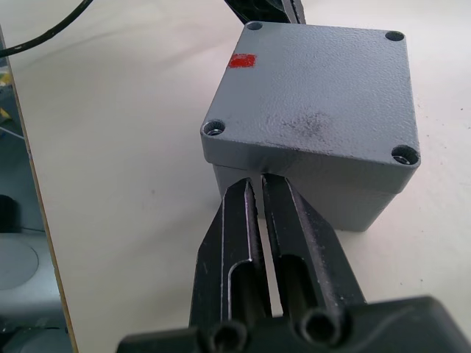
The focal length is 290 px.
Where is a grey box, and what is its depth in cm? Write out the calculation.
Location: (311, 108)
Edges: (205, 119), (416, 133)
Size in pixels = √((416 - 205)² + (133 - 119)²) = 211 px
Actual size ≈ 7.0 cm
Distance from the camera = focal length × actual size / size in pixels = 290 × 7.0 / 211 = 9.6 cm
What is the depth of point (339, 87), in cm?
10.7
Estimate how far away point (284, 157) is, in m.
0.10
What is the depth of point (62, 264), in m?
0.12
